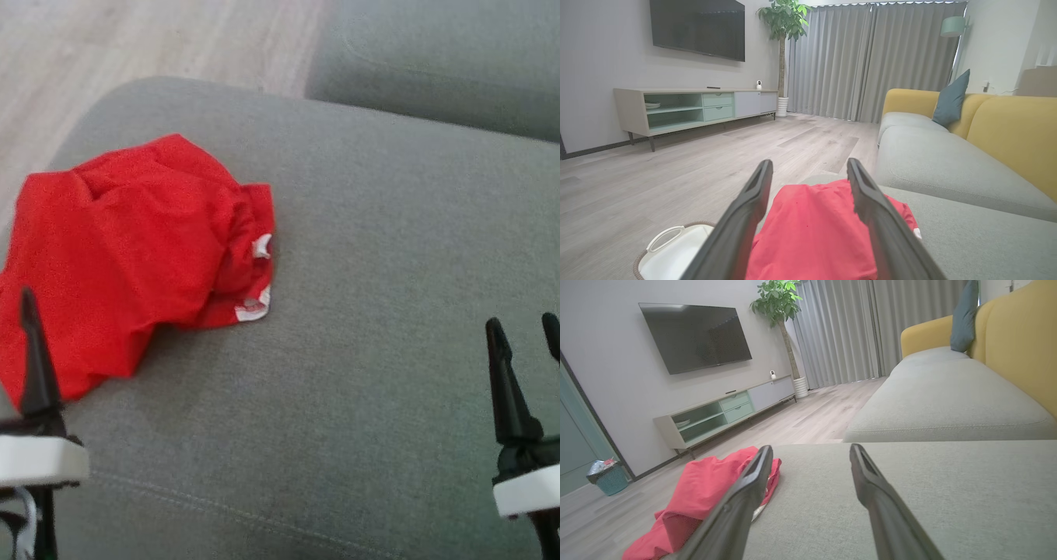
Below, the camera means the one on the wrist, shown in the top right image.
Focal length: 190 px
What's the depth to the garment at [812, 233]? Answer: 280 millimeters.
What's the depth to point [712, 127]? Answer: 2484 millimeters.
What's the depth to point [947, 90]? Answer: 1787 millimeters.
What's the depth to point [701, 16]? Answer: 1985 millimeters.
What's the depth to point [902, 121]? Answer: 1779 millimeters.
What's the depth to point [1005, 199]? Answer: 570 millimeters.
